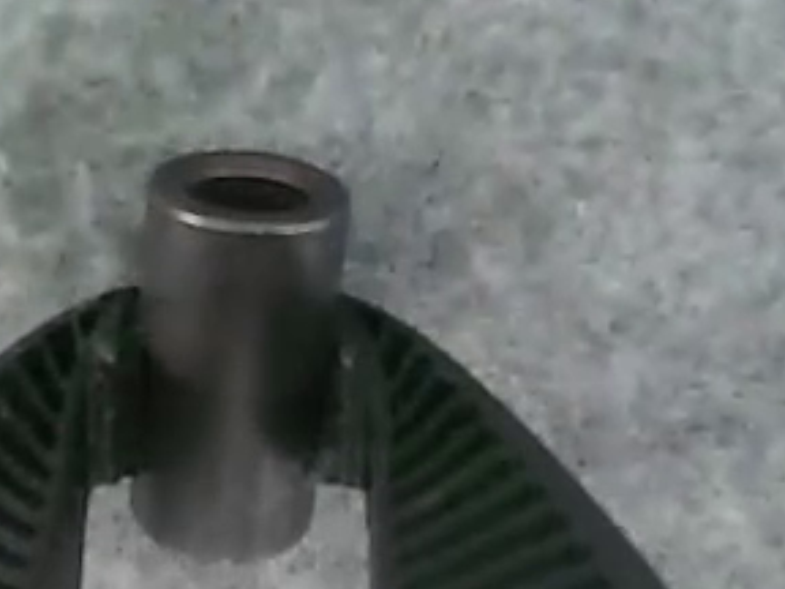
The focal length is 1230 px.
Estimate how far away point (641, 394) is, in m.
0.129
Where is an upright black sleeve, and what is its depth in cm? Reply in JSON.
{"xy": [238, 271], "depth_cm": 10.6}
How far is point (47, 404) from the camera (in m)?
0.107
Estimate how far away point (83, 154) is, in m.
0.125
